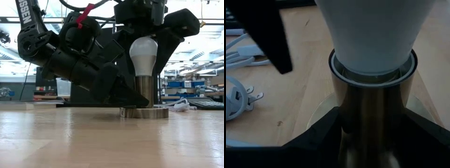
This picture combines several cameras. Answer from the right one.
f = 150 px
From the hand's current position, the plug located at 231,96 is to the left.
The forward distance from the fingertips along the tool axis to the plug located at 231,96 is 3.9 cm.
